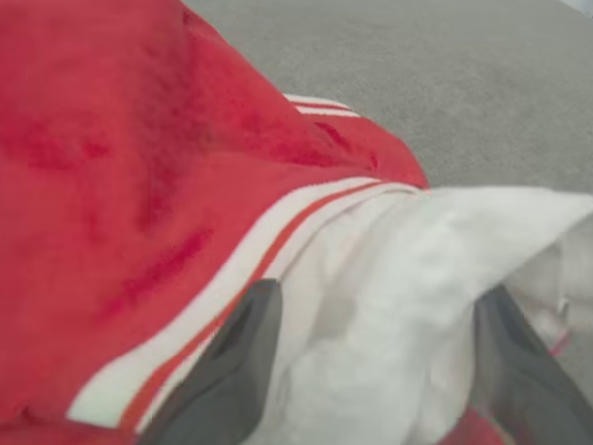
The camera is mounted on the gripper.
the spot at pixel x=134, y=94 z-depth = 14.9cm.
camera depth of the spot at pixel x=100, y=146 = 14.0cm.
closer to camera (the spot at pixel x=56, y=127 vs the spot at pixel x=327, y=141) = The spot at pixel x=56, y=127.
farther object (the spot at pixel x=13, y=183 | the spot at pixel x=483, y=131) = The spot at pixel x=483, y=131.
